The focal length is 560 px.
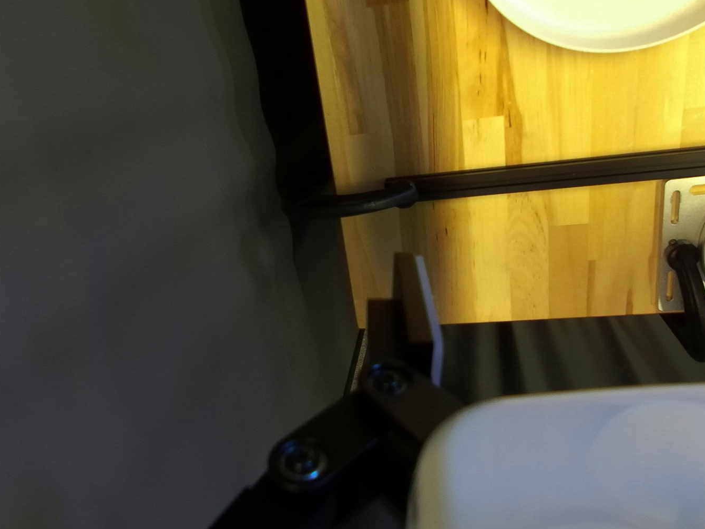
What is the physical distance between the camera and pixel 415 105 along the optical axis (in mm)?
483

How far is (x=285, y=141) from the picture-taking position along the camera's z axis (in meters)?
0.62

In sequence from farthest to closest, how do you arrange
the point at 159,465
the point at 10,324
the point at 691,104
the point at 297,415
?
the point at 297,415, the point at 691,104, the point at 159,465, the point at 10,324

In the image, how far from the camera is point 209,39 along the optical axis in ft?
1.66

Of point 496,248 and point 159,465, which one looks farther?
point 496,248

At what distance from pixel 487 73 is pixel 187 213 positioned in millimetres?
271

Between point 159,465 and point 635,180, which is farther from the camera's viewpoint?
point 635,180

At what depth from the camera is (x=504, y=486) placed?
0.07 meters

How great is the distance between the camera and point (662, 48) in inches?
17.26

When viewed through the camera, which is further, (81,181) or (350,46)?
(350,46)

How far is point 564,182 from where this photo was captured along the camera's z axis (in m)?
0.49

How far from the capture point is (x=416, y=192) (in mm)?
488

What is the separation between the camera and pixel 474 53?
46.0cm

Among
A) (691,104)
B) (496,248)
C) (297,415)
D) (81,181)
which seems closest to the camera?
(81,181)

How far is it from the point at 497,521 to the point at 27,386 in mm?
293

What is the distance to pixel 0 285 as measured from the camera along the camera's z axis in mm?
278

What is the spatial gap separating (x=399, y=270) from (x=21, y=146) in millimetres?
260

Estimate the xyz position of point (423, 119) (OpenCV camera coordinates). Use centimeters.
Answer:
(6.2, -12.6, 48.7)

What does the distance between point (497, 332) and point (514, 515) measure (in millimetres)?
523

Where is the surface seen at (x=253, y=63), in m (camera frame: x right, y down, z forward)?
(-0.104, -0.210, 0.589)

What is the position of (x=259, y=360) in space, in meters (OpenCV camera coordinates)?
(-0.092, 0.096, 0.551)

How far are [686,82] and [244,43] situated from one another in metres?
0.40

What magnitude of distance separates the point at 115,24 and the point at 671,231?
477 mm
